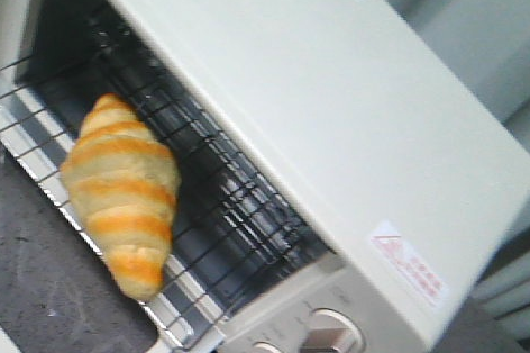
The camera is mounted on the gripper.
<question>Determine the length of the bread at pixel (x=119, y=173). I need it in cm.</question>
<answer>11.7</answer>
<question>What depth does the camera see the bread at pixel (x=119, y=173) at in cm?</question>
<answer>35.5</answer>
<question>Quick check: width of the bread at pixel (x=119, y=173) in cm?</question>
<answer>7.4</answer>
